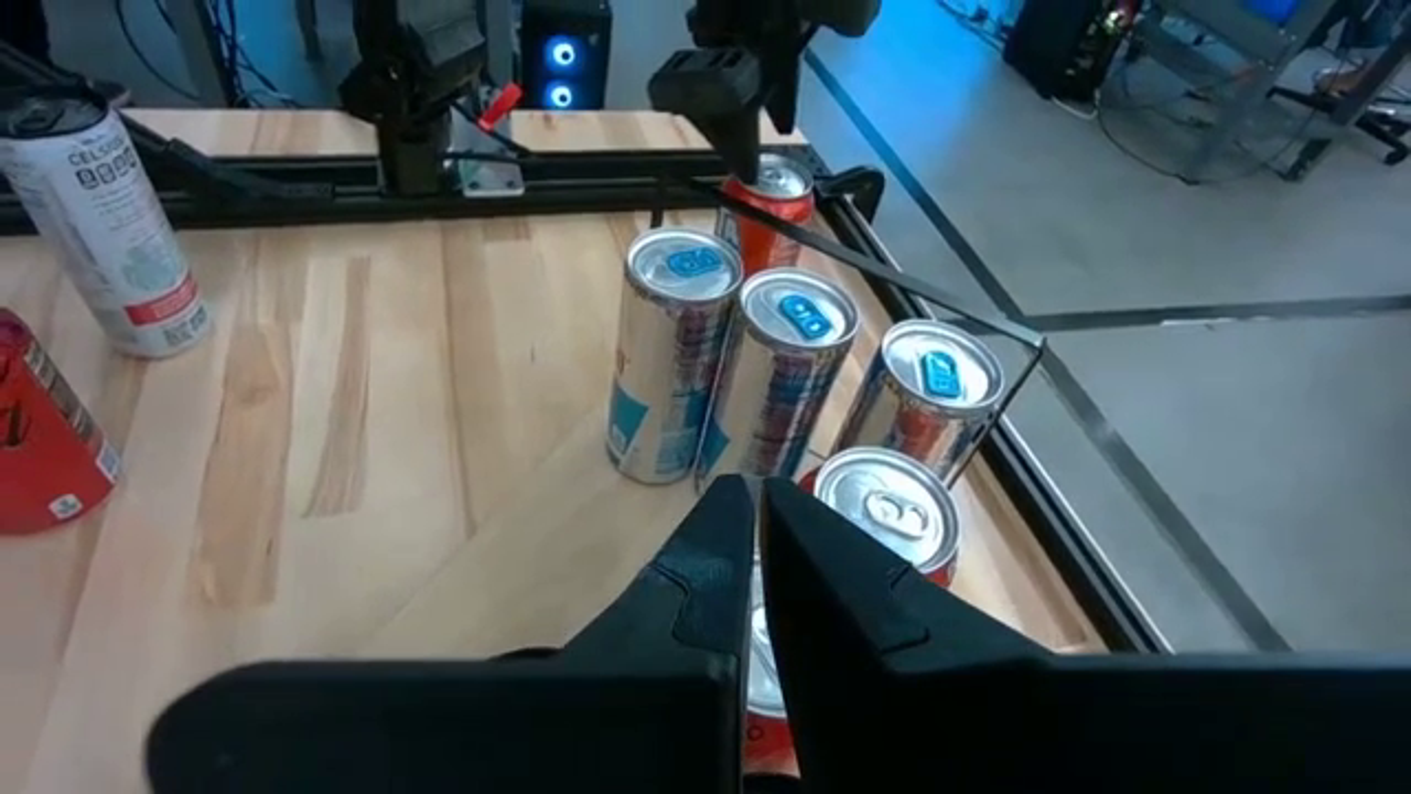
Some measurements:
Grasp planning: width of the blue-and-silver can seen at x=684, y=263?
4.7 centimetres
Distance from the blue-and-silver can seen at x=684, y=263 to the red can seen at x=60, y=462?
32.4 centimetres
